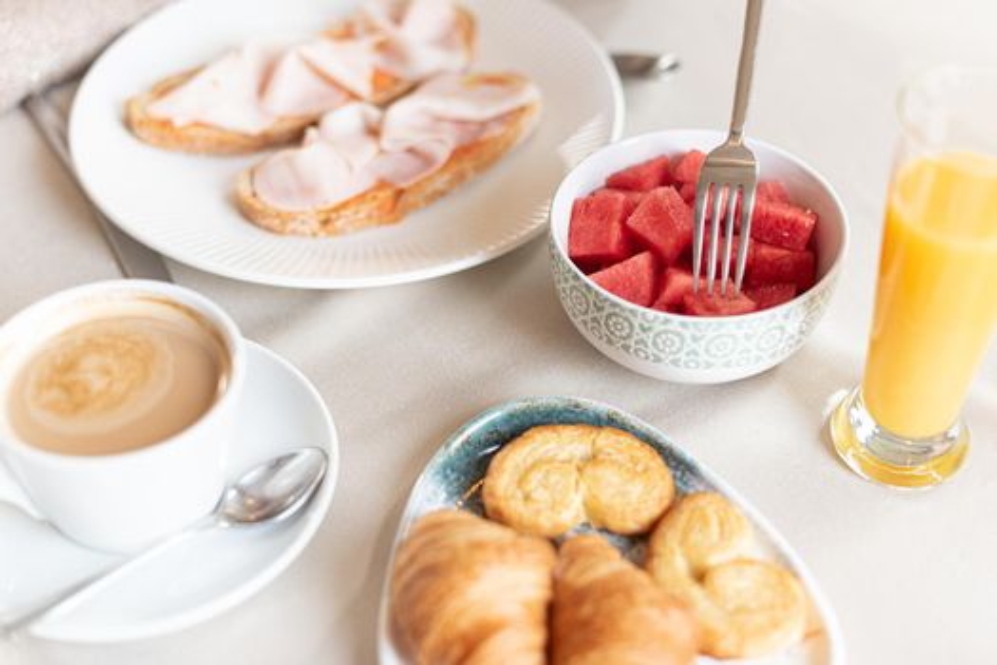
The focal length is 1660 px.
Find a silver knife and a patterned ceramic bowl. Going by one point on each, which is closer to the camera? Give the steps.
Silver knife: pixel (112, 234), depth ≈ 73.6 cm
Patterned ceramic bowl: pixel (684, 331), depth ≈ 61.9 cm
Depths: 61.9 < 73.6
Closer to the camera: patterned ceramic bowl
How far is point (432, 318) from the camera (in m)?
0.700
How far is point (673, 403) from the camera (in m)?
0.660
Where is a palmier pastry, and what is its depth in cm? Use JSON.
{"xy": [578, 481], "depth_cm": 59.6}
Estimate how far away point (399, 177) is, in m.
0.749
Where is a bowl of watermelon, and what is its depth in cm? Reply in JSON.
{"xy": [654, 259], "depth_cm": 64.7}
